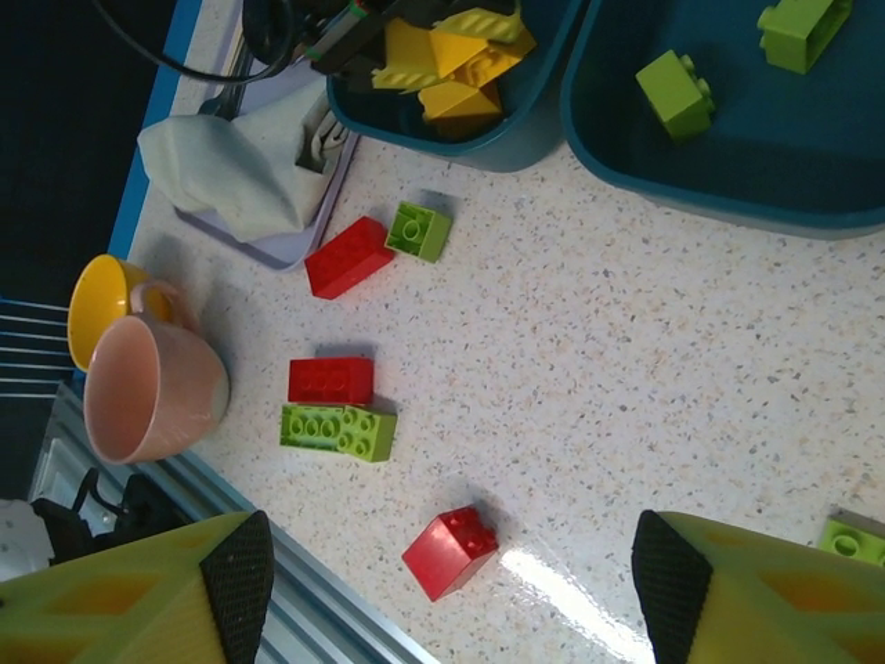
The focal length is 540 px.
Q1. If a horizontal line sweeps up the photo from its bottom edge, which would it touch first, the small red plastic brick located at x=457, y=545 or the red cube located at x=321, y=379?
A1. the small red plastic brick

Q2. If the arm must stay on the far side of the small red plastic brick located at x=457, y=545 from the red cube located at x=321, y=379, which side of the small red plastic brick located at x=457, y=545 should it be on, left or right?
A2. right

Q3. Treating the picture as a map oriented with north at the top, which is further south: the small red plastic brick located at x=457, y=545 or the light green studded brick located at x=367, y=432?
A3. the small red plastic brick

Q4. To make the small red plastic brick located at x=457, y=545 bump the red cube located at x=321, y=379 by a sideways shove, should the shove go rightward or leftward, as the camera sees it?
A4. leftward

